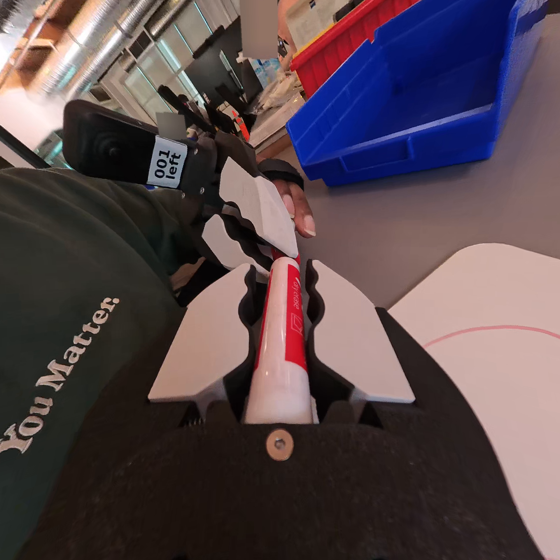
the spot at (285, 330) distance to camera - 79 millimetres
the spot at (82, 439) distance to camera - 54 millimetres
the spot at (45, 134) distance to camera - 3870 millimetres
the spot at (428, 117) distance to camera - 326 millimetres
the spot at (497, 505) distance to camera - 44 millimetres
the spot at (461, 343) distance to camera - 140 millimetres
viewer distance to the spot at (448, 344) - 144 millimetres
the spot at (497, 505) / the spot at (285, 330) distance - 58 millimetres
